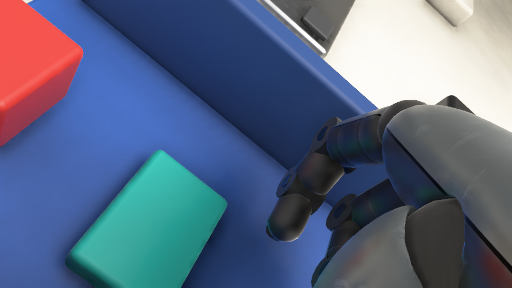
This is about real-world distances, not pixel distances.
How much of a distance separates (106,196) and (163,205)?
0.95 inches

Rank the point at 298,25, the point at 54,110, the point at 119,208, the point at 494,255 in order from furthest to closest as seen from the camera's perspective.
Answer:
the point at 298,25 > the point at 54,110 > the point at 119,208 > the point at 494,255

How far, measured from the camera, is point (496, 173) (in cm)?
7.9

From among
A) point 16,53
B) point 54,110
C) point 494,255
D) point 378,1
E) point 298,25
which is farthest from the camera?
point 378,1

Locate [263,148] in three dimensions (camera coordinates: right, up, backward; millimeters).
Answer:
(4, -2, -238)

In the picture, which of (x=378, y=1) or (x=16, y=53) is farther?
(x=378, y=1)

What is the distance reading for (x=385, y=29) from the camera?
0.443 m

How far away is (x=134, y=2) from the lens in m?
0.210

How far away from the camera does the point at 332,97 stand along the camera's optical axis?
203 millimetres

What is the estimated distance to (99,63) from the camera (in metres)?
0.210

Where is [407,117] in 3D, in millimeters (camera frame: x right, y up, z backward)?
(41, 7, -118)

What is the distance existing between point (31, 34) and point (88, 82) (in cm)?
5.6

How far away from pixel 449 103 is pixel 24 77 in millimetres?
331

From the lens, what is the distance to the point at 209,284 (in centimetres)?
18.3

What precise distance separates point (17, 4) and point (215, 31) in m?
0.083

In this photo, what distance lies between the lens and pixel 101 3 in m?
0.218

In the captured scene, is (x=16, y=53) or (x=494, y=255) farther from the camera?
(x=16, y=53)

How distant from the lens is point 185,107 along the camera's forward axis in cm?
22.6

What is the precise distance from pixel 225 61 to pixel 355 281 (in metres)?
0.147

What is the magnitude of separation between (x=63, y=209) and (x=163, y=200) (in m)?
0.037

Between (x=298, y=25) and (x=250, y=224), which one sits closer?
(x=250, y=224)

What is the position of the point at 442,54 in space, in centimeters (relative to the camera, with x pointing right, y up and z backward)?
(21.0, 10.1, -49.5)

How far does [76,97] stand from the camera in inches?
7.61
